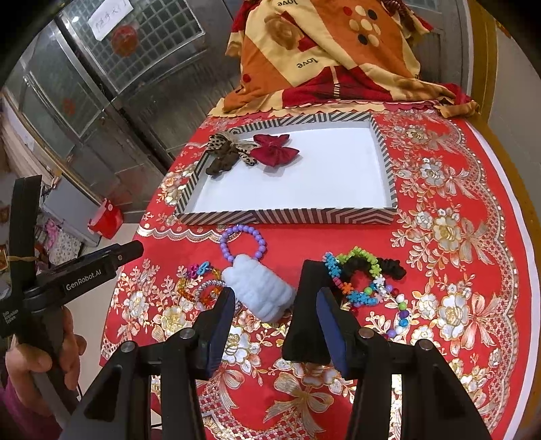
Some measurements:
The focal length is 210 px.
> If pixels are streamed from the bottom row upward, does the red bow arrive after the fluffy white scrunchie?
yes
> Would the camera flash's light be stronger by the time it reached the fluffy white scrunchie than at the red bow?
yes
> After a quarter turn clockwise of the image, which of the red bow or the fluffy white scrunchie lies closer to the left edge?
the fluffy white scrunchie
